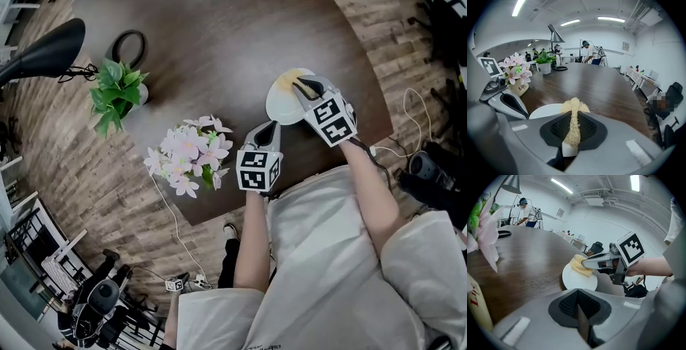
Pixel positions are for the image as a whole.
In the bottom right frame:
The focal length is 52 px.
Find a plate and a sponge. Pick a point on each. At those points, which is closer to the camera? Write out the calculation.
Plate: pixel (578, 281), depth: about 15.5 cm
Sponge: pixel (578, 264), depth: about 18.6 cm
Comparison: 15.5 < 18.6
Closer to the camera: plate
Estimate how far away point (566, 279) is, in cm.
13.8
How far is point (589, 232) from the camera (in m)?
2.247
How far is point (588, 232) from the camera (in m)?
2.263
